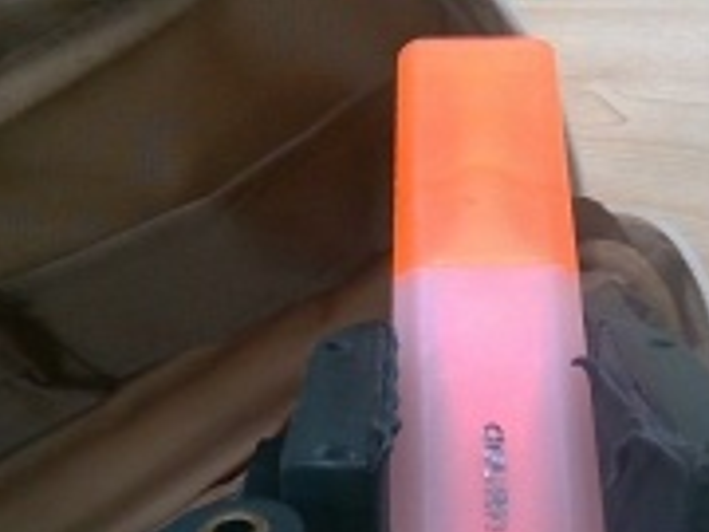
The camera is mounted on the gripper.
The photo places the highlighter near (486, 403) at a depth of 83 millimetres.
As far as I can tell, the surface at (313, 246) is 197 millimetres from the camera.
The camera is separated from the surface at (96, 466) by 217 millimetres.
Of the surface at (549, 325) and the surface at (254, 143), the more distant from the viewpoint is the surface at (254, 143).
